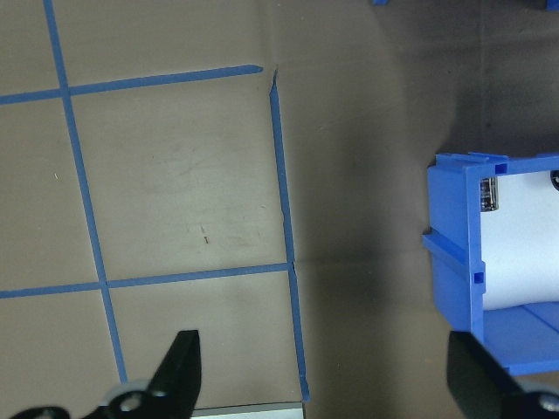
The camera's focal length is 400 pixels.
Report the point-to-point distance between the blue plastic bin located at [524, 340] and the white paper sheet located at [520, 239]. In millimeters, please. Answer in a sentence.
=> I'd say 118 millimeters.
